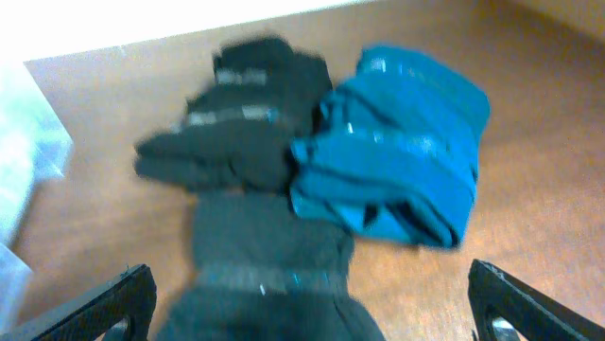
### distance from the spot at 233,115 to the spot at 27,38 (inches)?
18.3 in

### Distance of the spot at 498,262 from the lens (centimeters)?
22.8 cm

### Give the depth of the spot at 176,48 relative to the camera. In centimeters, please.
49.7 cm

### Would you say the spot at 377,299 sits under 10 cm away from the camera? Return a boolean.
false

